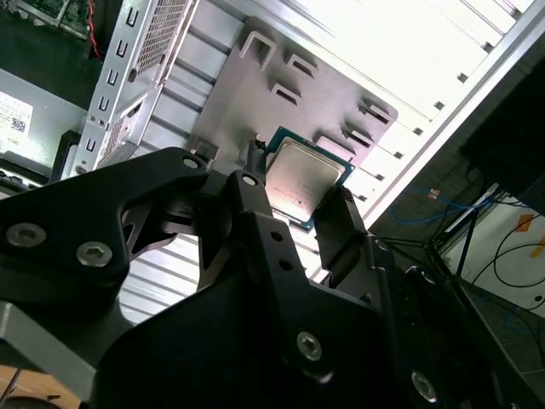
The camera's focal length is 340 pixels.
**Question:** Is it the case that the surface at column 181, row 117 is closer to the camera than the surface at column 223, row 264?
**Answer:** No.

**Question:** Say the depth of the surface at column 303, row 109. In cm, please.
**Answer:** 42.0

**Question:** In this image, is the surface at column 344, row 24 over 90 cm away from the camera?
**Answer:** No.

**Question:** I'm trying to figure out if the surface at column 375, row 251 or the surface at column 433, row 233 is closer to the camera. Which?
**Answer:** surface at column 375, row 251

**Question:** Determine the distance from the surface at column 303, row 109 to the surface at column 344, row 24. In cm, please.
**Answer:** 10.4

